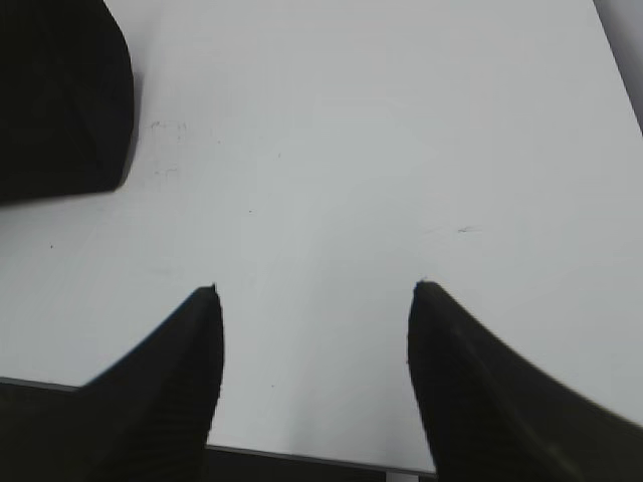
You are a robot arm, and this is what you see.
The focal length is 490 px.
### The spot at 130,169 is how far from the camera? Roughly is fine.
Somewhere near 408 millimetres.

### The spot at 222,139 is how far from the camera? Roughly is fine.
Somewhere near 428 millimetres.

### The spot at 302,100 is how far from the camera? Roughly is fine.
Somewhere near 456 millimetres.

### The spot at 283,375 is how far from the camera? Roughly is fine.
Somewhere near 317 millimetres.

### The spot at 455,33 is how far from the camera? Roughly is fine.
Somewhere near 515 millimetres.

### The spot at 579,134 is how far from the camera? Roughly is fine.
Somewhere near 440 millimetres.

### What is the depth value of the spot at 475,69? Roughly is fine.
485 millimetres or so.

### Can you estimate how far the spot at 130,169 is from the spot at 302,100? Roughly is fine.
Looks like 163 millimetres.

